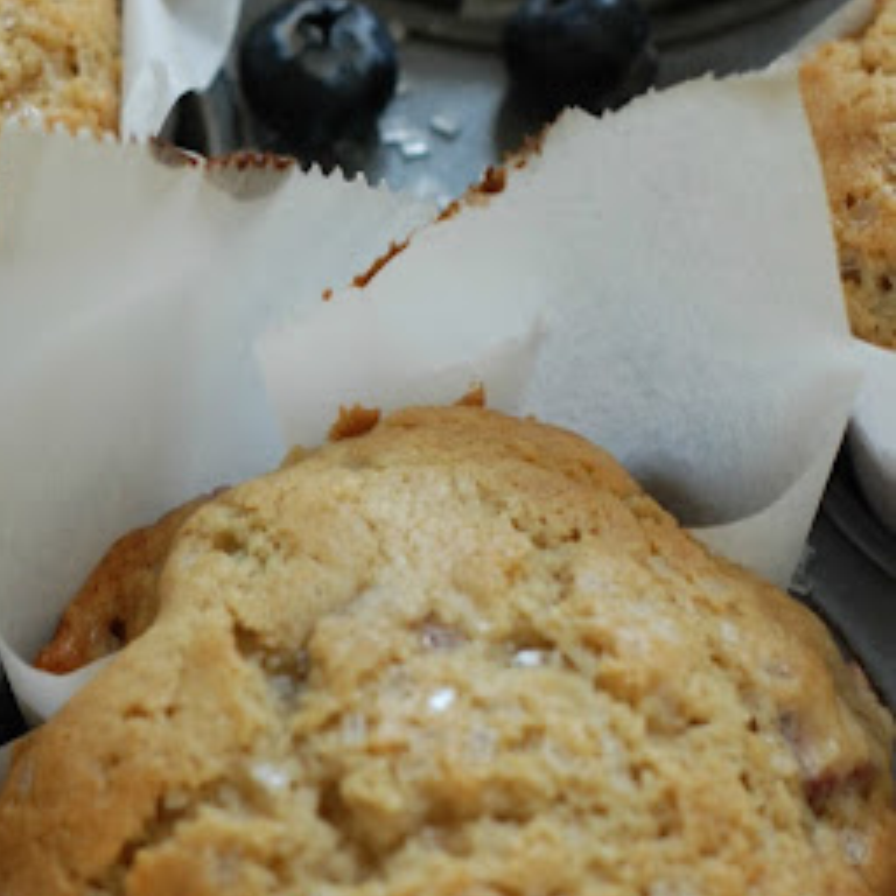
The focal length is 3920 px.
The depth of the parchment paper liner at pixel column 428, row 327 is 35.4 centimeters.
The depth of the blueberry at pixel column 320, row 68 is 39.0 centimeters.
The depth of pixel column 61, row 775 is 33.3 centimeters.
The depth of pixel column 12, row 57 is 38.3 centimeters.
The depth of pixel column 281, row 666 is 33.6 centimeters.
